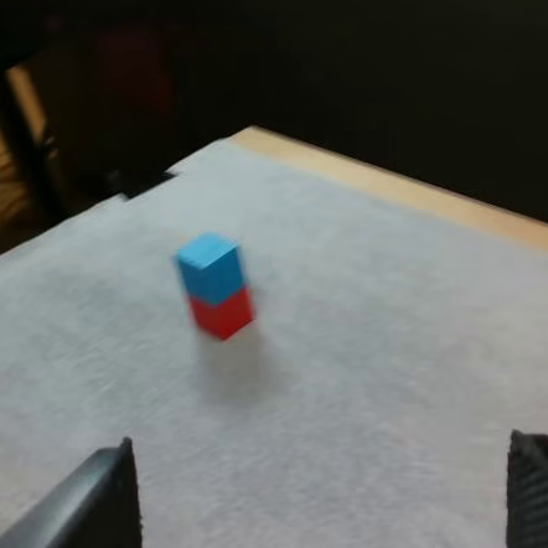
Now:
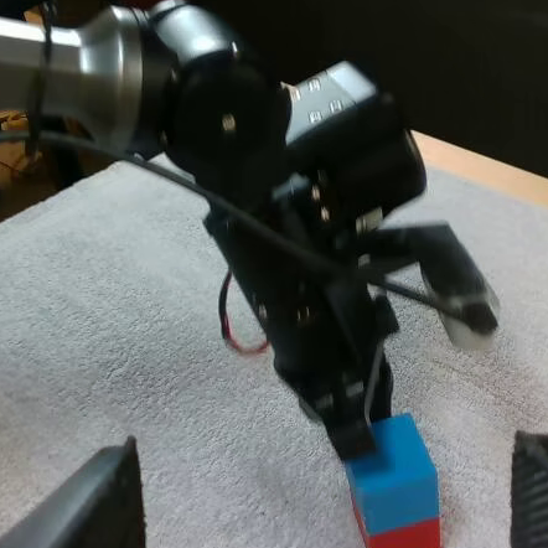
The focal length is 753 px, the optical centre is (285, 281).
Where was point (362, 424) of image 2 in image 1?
moved
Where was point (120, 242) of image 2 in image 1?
[105, 274]
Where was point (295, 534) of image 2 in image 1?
[264, 523]
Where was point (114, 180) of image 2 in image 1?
[98, 218]
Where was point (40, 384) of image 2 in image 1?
[32, 402]
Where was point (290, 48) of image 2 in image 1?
[263, 95]
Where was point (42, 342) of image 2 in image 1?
[34, 365]
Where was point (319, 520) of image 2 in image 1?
[285, 510]
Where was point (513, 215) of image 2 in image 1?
[462, 240]
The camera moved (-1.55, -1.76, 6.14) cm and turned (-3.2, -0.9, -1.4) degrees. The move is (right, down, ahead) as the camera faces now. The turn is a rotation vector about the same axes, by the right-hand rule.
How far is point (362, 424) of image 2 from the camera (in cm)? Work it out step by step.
Same point in image 1: it moved, so can't triangulate
Depth ≈ 36.3 cm
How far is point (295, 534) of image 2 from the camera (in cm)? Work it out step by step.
Same point in image 1: (264, 523)
Lens distortion: small
With the camera's turn undone = (264, 523) rotated by (3.2, 0.9, 1.4) degrees = (271, 477)
Shift in y = 477 - 534 = -57 px
Pixels from centre = 477 - 281 = 196 px
Depth = (focal length * move down - pixels from centre * move ahead) / shift = (753 * (-1.76) - 196 * 6.14) / (-57) = (-1325.28 - 1203.44) / (-57) = -2528.72 / (-57) = 44.4 cm
